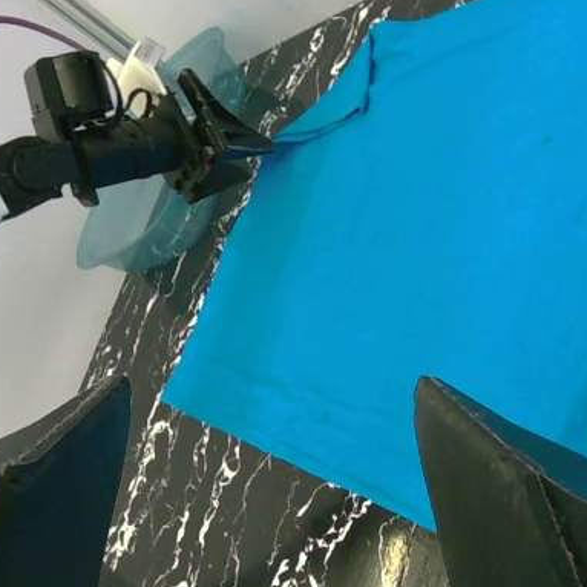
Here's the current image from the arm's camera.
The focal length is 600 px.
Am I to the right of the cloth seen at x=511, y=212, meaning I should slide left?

no

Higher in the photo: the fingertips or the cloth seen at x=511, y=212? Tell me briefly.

The cloth seen at x=511, y=212 is higher in the photo.

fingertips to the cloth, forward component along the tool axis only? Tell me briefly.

252 mm.

